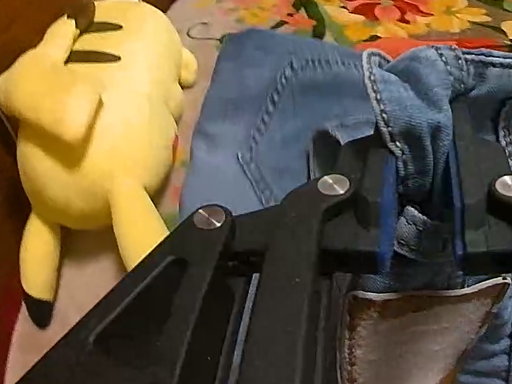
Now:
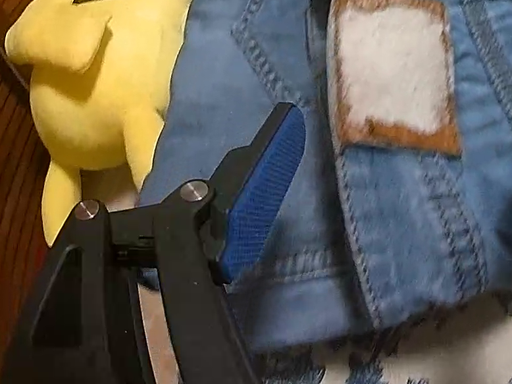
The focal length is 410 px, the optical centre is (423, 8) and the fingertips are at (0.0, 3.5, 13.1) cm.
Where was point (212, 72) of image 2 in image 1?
[218, 191]
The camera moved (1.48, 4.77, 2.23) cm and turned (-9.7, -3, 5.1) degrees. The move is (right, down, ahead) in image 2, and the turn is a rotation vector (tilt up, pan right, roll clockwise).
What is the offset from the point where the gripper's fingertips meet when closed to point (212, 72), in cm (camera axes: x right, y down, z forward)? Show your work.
Same point in image 1: (218, 191)
Lens distortion: too large to triangulate
Depth ≈ 19.0 cm
Right of the camera ≈ -10.8 cm
Down from the camera ≈ 3.3 cm
Offset = (right, down, depth) - fingertips = (-10.8, 3.3, 19.0) - (0.0, 3.5, 13.1) = (-10.8, -0.2, 5.9) cm
Would closing now pinch that exact spot? no
